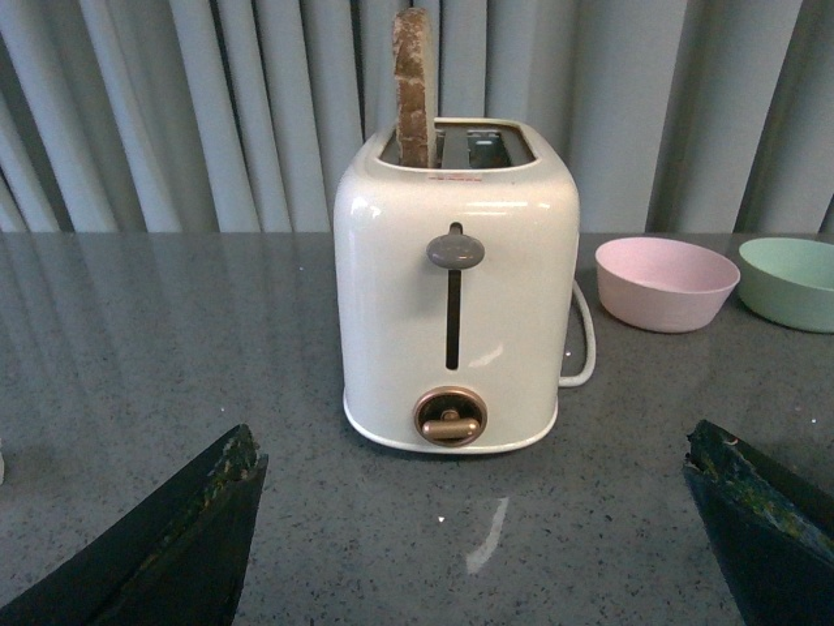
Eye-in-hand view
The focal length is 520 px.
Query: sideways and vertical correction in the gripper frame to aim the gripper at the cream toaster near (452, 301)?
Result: 0.3 inches to the right / 1.8 inches down
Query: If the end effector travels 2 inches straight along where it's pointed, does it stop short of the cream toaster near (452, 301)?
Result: yes
